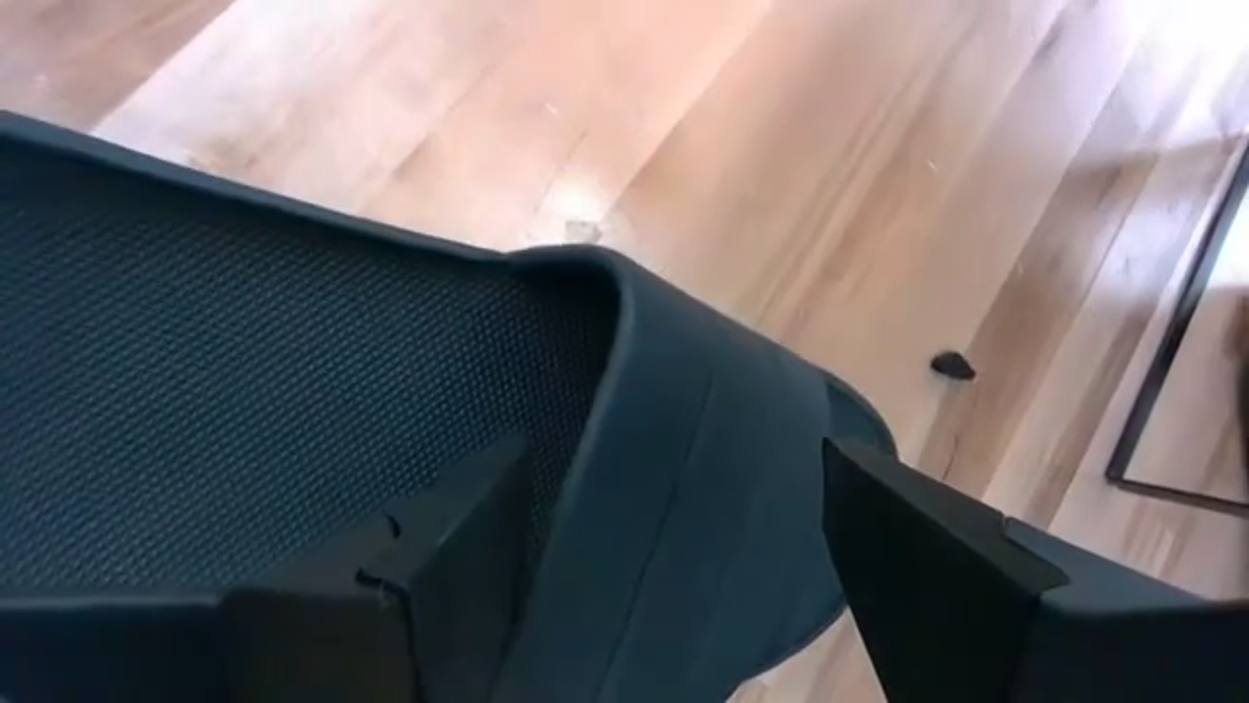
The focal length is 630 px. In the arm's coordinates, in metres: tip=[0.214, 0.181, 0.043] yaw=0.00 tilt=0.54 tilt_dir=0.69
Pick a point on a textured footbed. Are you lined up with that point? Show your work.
Textured footbed: pixel (254, 372)
Spot straight below the gripper: (564, 424)
Error right in the picture ≈ -0.071 m
Error up in the picture ≈ 0.016 m
Picture right, in the arm's axes = (cos(yaw), sin(yaw)) = (cos(0.00), sin(0.00)) = (1.000, 0.000)
Picture up, in the arm's axes = (-sin(yaw), cos(yaw)) = (0.000, 1.000)
Move = error right × picture right + error up × picture up = -0.071 × (1.000, 0.000) + 0.016 × (0.000, 1.000) = (-0.071, 0.016) m
New position = tip + move = (0.214, 0.181) + (-0.071, 0.016) = (0.143, 0.197) m
Length of the move = √((-0.071)² + 0.016²) = 0.073 m
Lined up (within 0.02 m)? 0.073 ≥ 0.02, so no
